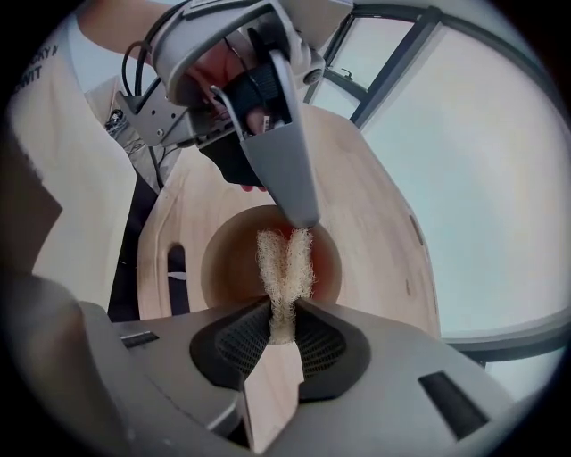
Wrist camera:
- Compare the depth of pixel 207,175 and pixel 182,265. Which is farther?
- pixel 207,175
- Compare the depth of pixel 343,113 and pixel 303,287. Which is farther?
- pixel 343,113
- Compare the depth of pixel 238,202 and pixel 363,137. Which is farther?
- pixel 363,137
- Work out how far pixel 194,207 is from the camera's viewpoint. (Unit: millimeters)
- about 180 millimetres
- Any idea how far pixel 238,202 is from pixel 343,113? (Unit: millimeters)
- about 1257 millimetres
